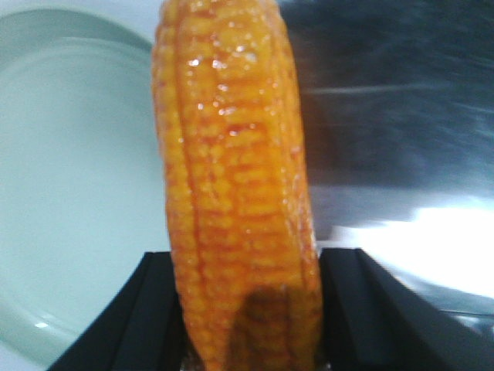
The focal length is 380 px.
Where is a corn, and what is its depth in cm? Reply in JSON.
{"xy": [225, 90], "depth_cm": 8.3}
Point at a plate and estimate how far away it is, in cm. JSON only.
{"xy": [81, 185], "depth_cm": 21.8}
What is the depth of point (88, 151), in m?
0.213
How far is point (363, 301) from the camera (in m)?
0.096
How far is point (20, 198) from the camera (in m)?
0.226
